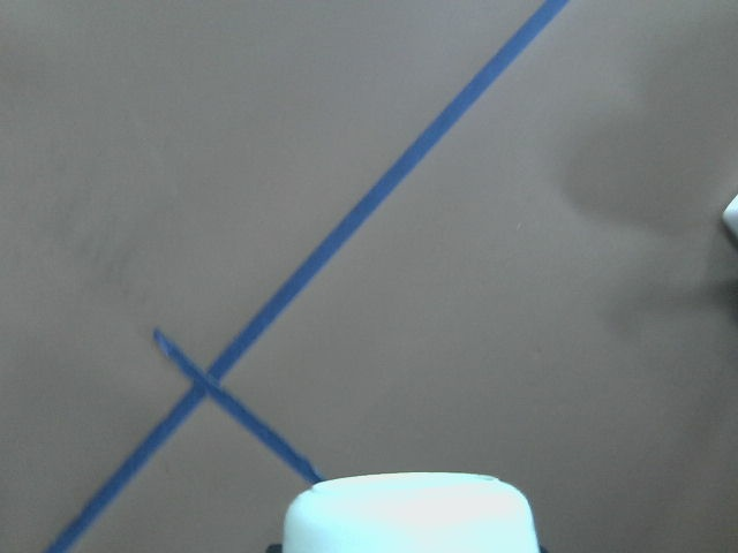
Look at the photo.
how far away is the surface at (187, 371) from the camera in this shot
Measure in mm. Maybe 295 millimeters.
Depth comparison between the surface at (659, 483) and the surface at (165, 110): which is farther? I'd go with the surface at (659, 483).
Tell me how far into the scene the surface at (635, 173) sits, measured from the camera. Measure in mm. The surface at (635, 173) sits about 319 millimeters away.
